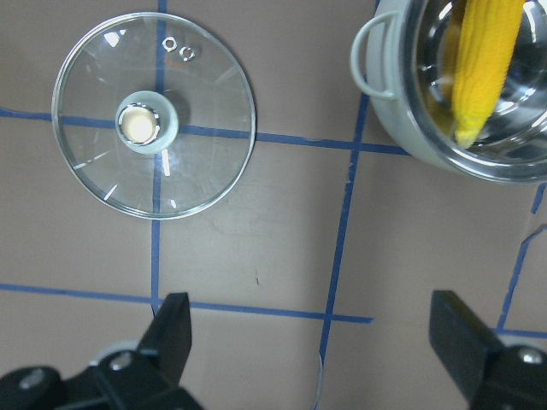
(1) How far is it from the corn at (482, 68) over to the lid at (197, 153) (cm)?
Solution: 32.0
(2) What's the spatial distance between the point at (249, 104) and the point at (302, 384) (cm)?
Solution: 40.3
(3) What's the distance from my viewpoint to the corn at (482, 68) (cm)?
Solution: 37.2
